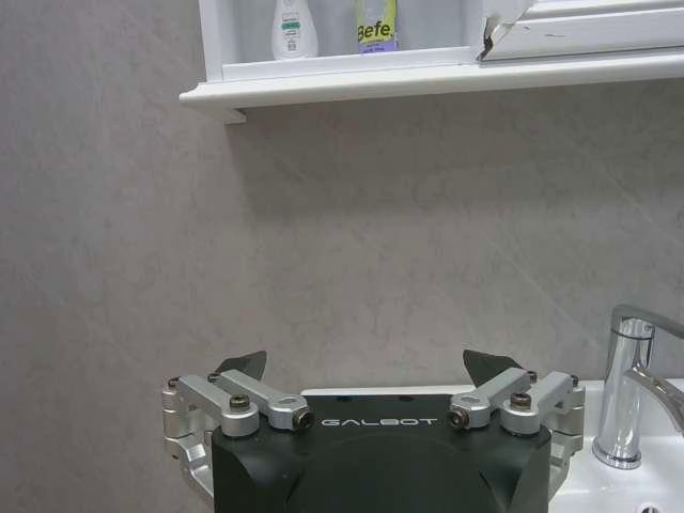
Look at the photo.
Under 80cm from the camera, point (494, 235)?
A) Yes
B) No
A) Yes
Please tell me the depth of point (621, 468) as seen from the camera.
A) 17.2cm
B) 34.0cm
B) 34.0cm
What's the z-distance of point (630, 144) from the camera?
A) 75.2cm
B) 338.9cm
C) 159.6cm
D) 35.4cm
D) 35.4cm
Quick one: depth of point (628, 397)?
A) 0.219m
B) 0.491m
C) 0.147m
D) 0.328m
D) 0.328m
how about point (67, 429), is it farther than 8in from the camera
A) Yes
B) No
A) Yes
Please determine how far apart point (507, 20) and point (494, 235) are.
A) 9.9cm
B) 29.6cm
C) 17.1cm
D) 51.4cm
C) 17.1cm
